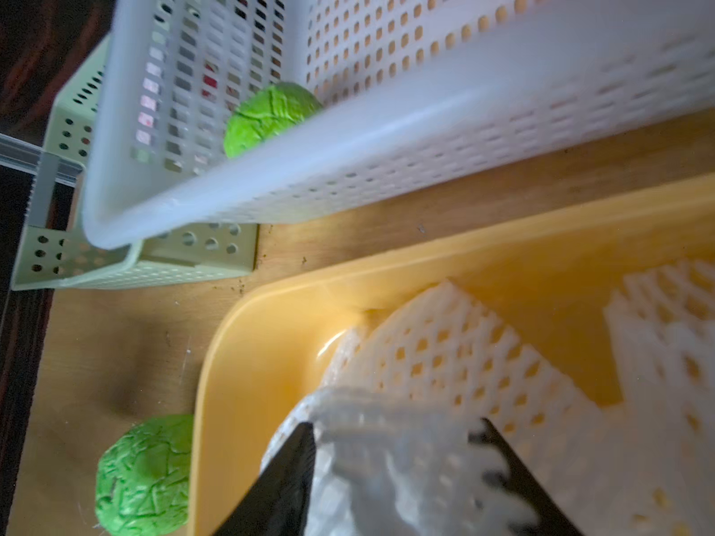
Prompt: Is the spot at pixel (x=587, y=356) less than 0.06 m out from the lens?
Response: no

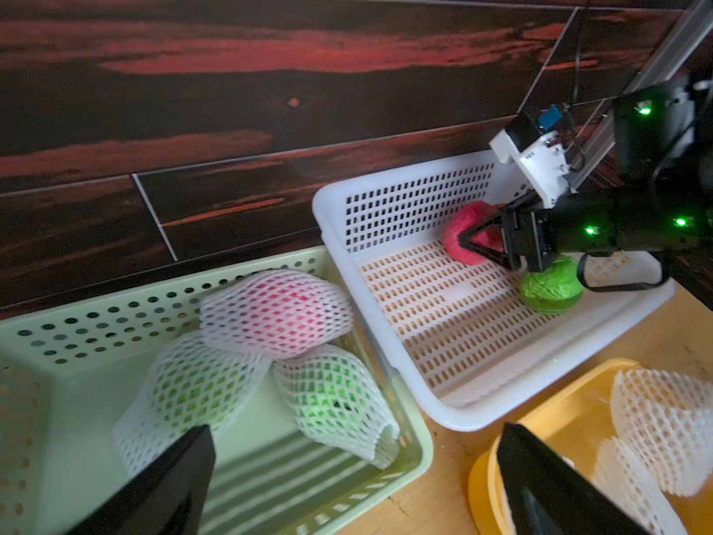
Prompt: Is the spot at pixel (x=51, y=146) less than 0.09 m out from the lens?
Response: no

